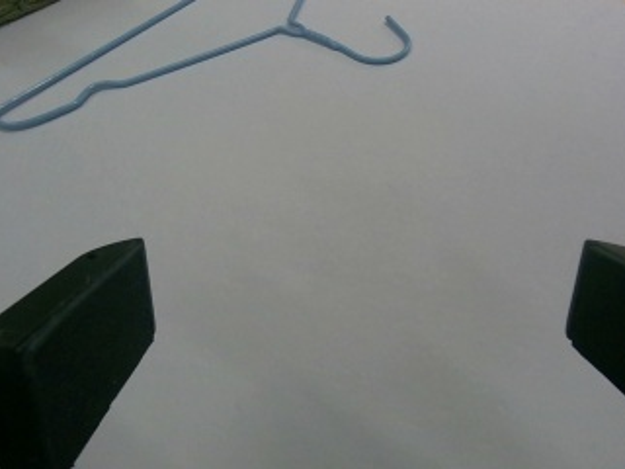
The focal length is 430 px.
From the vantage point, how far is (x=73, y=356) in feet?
0.212

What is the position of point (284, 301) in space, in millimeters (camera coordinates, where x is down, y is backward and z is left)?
(32, -204, 13)

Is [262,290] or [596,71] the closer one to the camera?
[262,290]

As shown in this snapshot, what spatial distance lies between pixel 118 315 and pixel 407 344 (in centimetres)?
14.1

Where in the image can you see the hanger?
(291, 28)

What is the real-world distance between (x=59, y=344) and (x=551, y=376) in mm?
187

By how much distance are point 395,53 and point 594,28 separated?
0.532 feet

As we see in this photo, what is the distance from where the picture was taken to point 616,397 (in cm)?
17.3

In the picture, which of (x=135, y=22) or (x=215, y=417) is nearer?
(x=215, y=417)

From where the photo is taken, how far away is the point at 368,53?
1.045 ft

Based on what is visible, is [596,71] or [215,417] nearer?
[215,417]

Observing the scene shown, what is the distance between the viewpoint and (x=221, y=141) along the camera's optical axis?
269mm

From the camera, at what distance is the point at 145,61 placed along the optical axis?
0.322m

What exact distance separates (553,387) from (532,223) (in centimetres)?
8.7

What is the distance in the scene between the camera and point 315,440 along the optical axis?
0.554ft

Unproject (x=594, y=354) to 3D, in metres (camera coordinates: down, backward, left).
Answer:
(0.024, -0.084, -0.056)

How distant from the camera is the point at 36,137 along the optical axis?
27.7 cm

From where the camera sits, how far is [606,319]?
0.080 m
